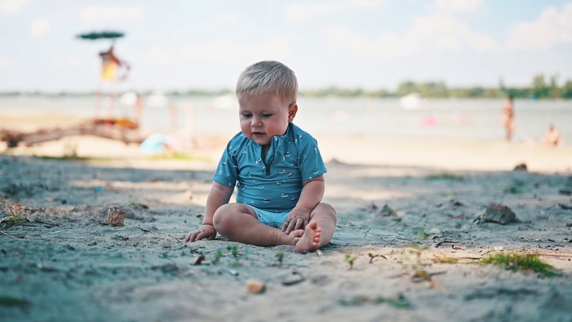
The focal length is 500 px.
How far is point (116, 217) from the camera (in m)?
3.705
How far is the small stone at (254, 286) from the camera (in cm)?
205.1
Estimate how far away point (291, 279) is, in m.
2.207
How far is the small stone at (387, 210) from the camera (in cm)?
455.1
